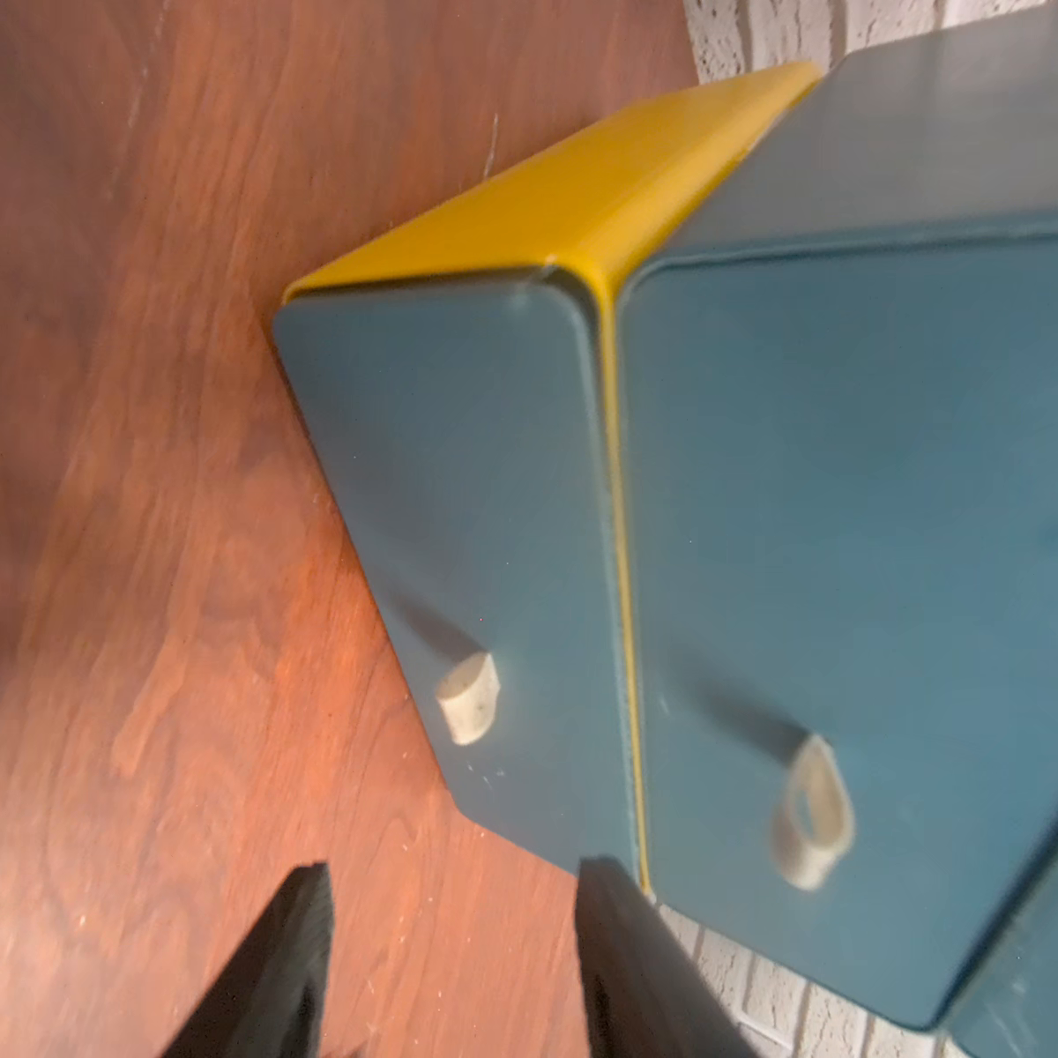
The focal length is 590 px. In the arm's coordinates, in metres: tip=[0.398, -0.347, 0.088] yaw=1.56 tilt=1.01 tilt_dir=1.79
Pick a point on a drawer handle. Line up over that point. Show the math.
Drawer handle: pixel (810, 839)
Spot straight below the gripper: (205, 741)
Error right in the picture ~ 0.034 m
Error up in the picture ~ 0.003 m
Picture right, in the arm's axes = (cos(yaw), sin(yaw)) = (cos(1.56), sin(1.56)) = (0.011, 1.000)
Picture up, in the arm's axes = (-sin(yaw), cos(yaw)) = (-1.000, 0.011)
Move = error right * picture right + error up * picture up = 0.034 * (0.011, 1.000) + 0.003 * (-1.000, 0.011) = (-0.003, 0.034) m
New position = tip + move = (0.398, -0.347) + (-0.003, 0.034) = (0.395, -0.313) m
Distance to move = sqrt((-0.003)**2 + 0.034**2) = 0.034 m
Lined up before the move (within 0.02 m)? 0.034 >= 0.02, so no
